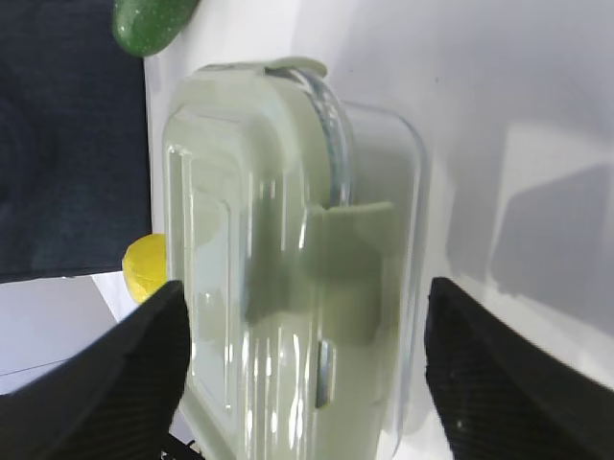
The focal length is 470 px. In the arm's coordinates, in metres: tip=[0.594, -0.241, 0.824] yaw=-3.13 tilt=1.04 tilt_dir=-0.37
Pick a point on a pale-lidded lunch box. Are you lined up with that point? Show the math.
Pale-lidded lunch box: pixel (295, 186)
Where the gripper would land if lowered straight down: (304, 311)
Gap right in the picture ≈ 0.011 m
Gap up in the picture ≈ 0.033 m
Picture right, in the arm's axes = (cos(yaw), sin(yaw)) = (cos(-3.13), sin(-3.13)) = (-1.000, -0.012)
Picture up, in the arm's axes = (-sin(yaw), cos(yaw)) = (0.012, -1.000)
Move = gap right * picture right + gap up * picture up = 0.011 * (-1.000, -0.012) + 0.033 * (0.012, -1.000) = (-0.011, -0.033) m
Target = tip + move = (0.594, -0.241) + (-0.011, -0.033) = (0.583, -0.274) m
Length of the move = sqrt((-0.011)^2 + (-0.033)^2) = 0.035 m
Lined up (within 0.02 m)? 0.035 >= 0.02, so no
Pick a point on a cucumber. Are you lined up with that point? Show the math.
Cucumber: pixel (146, 24)
Where the gripper would land if lowered straight down: (304, 311)
Gap right in the picture ≈ -0.198 m
Gap up in the picture ≈ 0.121 m
Picture right, in the arm's axes = (cos(yaw), sin(yaw)) = (cos(-3.13), sin(-3.13)) = (-1.000, -0.012)
Picture up, in the arm's axes = (-sin(yaw), cos(yaw)) = (0.012, -1.000)
Move = gap right * picture right + gap up * picture up = -0.198 * (-1.000, -0.012) + 0.121 * (0.012, -1.000) = (0.199, -0.119) m
Target = tip + move = (0.594, -0.241) + (0.199, -0.119) = (0.793, -0.360) m
Length of the move = sqrt(0.199^2 + (-0.119)^2) = 0.232 m
Lined up (within 0.02 m)? 0.232 >= 0.02, so no
